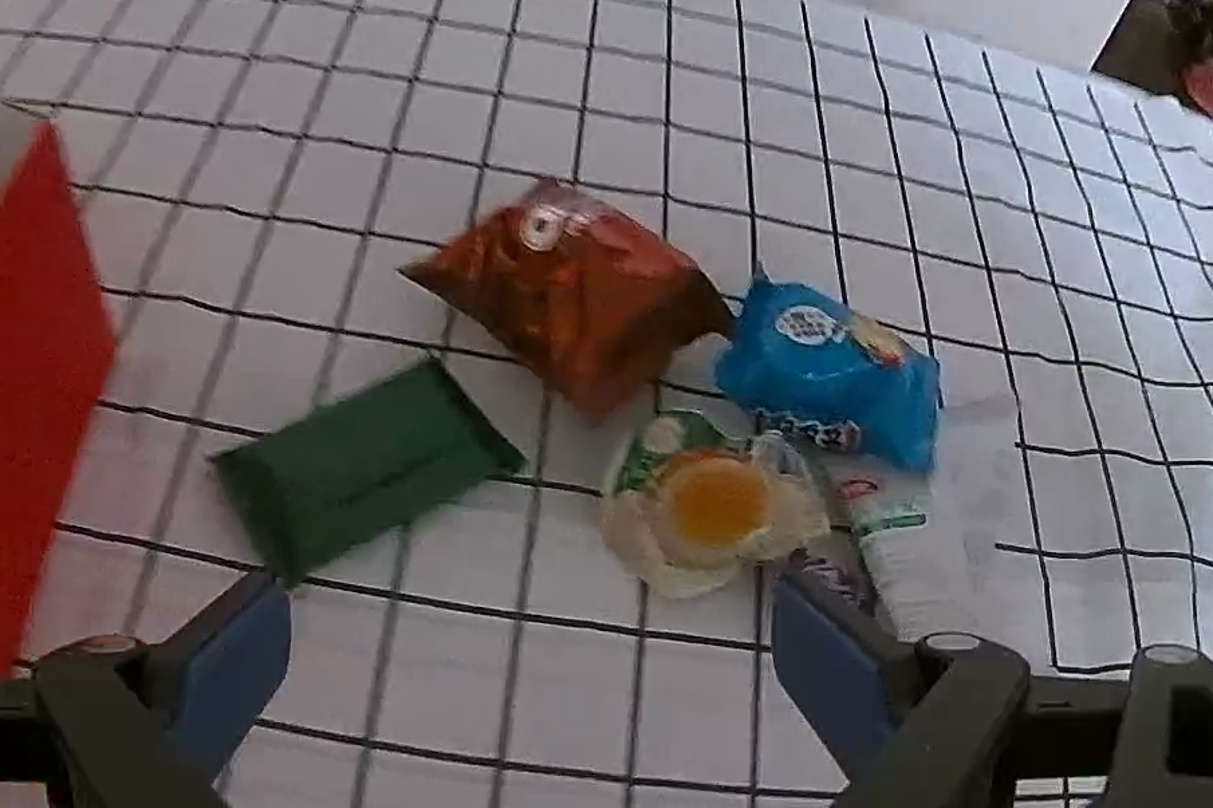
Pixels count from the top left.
In a frame centered on the green packet near (397, 446) with image x pointing right, is the x coordinate of the blue cookie packet near (814, 367) positive or negative?
Positive
Which way must the camera pan, left or right, for the green packet near (397, 446) to leave the frame without ever passing the middle?
Right
